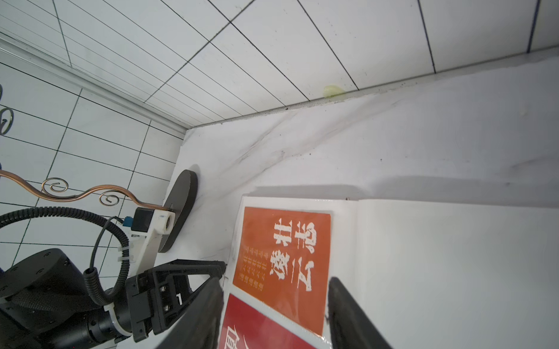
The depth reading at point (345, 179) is 0.219 meters.
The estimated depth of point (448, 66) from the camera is 0.185 meters.
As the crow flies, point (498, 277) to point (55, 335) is 0.416 meters.
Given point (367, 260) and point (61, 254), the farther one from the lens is point (61, 254).
